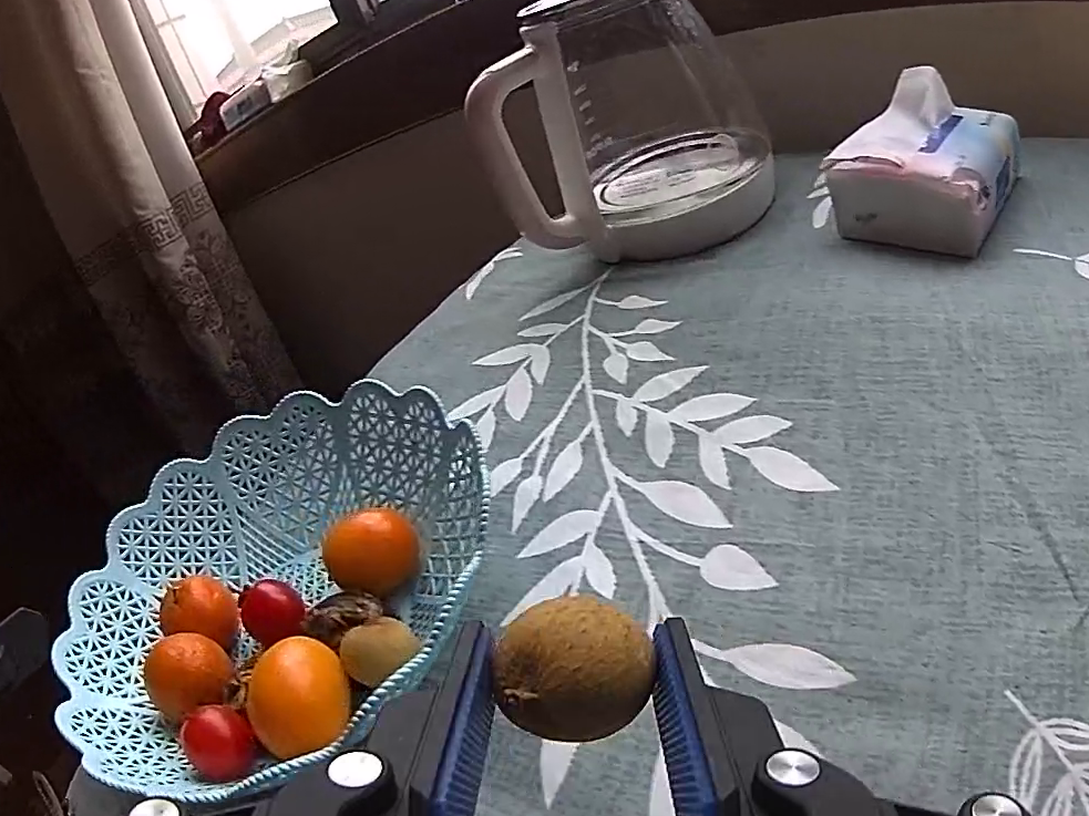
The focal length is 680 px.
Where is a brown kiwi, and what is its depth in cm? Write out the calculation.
Pixel: (573, 669)
Endpoints: (569, 594), (577, 743)
Span in the image = √((577 − 569)² + (743 − 594)²) = 149 px
Actual span ≈ 2.6 cm
Depth = focal length × actual span ÷ span in the image = 680 × 2.6 ÷ 149 = 11.9 cm
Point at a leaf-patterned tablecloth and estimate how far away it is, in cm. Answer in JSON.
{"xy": [1023, 510], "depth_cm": 20.3}
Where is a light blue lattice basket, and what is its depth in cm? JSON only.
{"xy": [270, 465], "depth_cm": 33.6}
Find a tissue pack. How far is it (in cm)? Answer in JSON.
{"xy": [924, 177], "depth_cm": 31.1}
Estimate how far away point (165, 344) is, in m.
0.996
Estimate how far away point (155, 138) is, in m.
0.768
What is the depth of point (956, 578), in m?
0.198
